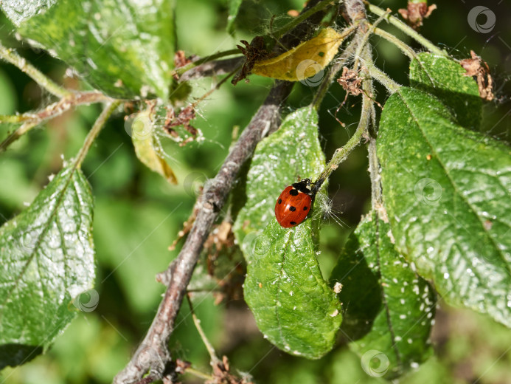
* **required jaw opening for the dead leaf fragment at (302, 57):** 5 millimetres.
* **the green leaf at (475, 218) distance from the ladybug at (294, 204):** 27 millimetres.
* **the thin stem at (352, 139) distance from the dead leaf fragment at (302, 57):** 16 millimetres.
